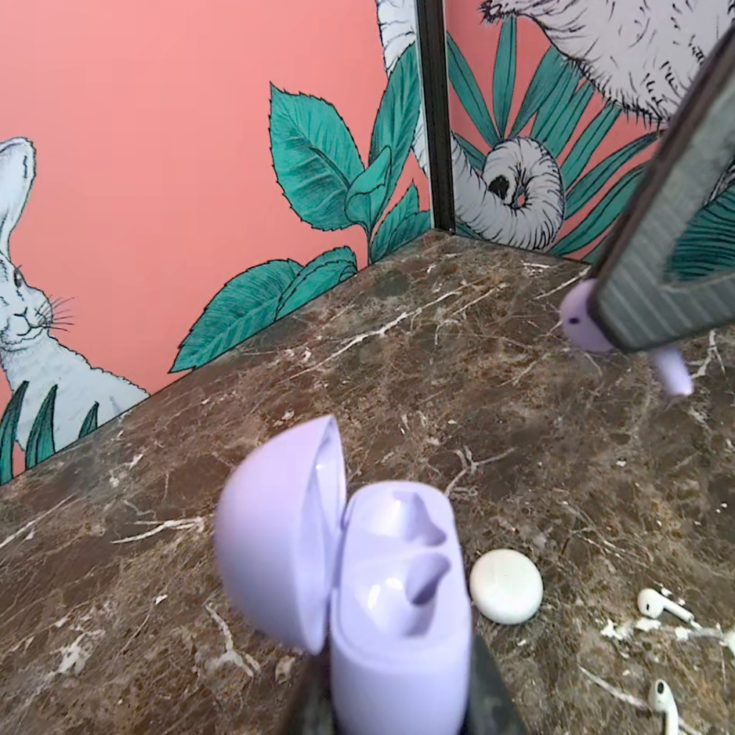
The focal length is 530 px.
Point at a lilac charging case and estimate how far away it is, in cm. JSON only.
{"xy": [342, 575], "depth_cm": 7.8}
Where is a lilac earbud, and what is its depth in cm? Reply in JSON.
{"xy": [581, 330], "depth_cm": 12.3}
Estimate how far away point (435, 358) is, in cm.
62.2
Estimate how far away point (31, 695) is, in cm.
36.3
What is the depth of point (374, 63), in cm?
81.3
